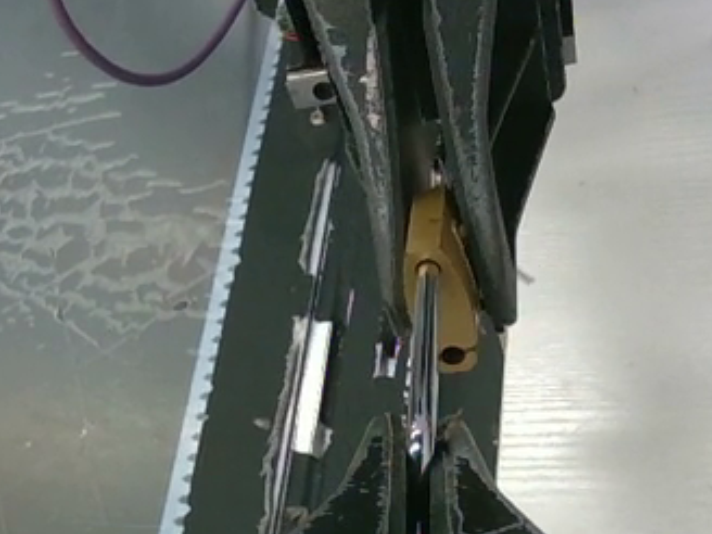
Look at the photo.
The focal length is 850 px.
Operator: Check whether the spot at pixel 502,31 lies at a greater depth than the spot at pixel 150,517. Answer yes or no.
Robot: No
Operator: From the spot at pixel 502,31, how far is the spot at pixel 150,517? Use millimetres.
Robot: Around 328 millimetres
Operator: Given 100 millimetres, is the spot at pixel 417,87 nearer the camera than that? Answer yes or no.
Robot: No
Operator: Which is the more distant of the spot at pixel 656,94 and the spot at pixel 415,385?
Robot: The spot at pixel 656,94
Operator: Is the spot at pixel 289,500 further back in the scene than the spot at pixel 61,352? Answer yes or no.
Robot: No
Operator: Can you measure the spot at pixel 415,385 to the spot at pixel 417,87? Use millimetres.
Robot: Around 78 millimetres
Operator: Measure the spot at pixel 289,500 to the spot at pixel 656,94, straight line. Use millimetres.
Robot: Around 269 millimetres
